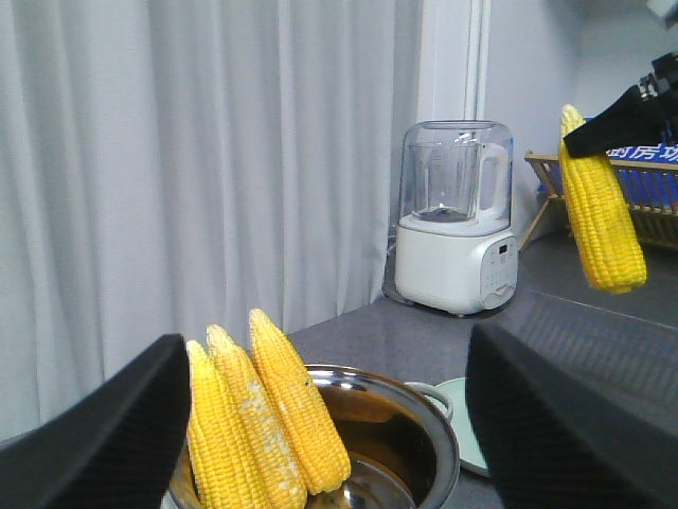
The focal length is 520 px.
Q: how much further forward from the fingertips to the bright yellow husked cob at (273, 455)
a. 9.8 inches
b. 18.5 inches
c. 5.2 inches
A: a. 9.8 inches
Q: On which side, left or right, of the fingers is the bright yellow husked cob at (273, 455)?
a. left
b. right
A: a. left
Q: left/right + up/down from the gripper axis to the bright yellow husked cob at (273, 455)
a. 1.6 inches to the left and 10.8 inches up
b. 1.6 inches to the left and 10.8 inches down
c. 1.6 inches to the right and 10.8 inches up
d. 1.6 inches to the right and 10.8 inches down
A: b. 1.6 inches to the left and 10.8 inches down
